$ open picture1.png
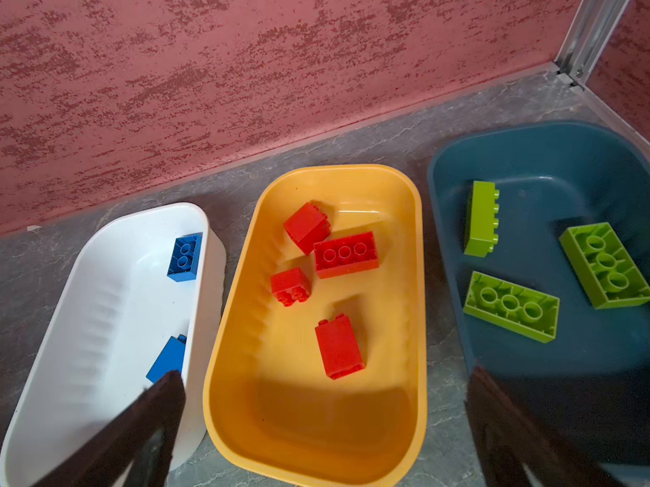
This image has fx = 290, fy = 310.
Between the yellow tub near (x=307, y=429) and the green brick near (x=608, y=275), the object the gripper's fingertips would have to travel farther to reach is the green brick.
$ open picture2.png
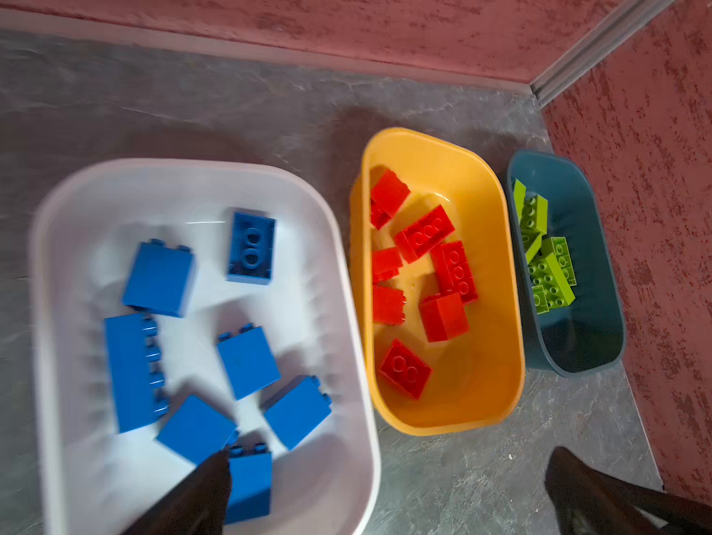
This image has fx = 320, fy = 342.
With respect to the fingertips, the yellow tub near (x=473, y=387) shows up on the right side of the frame.
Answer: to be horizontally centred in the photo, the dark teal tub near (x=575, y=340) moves left.
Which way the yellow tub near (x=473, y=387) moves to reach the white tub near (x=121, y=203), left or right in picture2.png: left.
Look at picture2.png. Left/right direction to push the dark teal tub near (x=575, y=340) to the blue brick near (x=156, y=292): left.
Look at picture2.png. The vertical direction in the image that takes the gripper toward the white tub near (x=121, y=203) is up.
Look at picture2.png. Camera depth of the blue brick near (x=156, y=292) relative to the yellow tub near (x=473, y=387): closer.
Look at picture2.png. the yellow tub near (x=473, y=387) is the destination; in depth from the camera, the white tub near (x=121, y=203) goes farther
